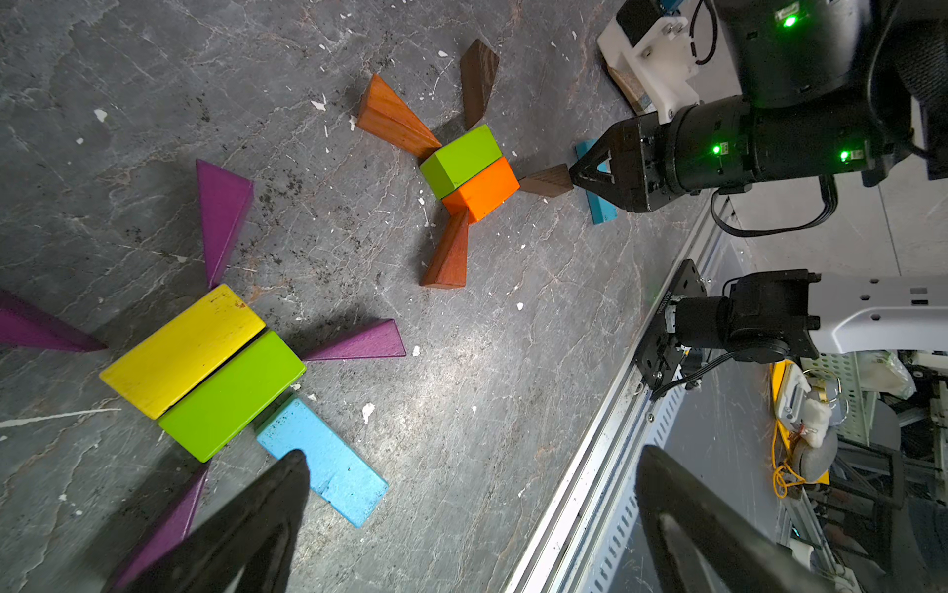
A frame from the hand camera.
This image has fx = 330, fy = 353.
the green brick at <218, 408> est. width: 1in
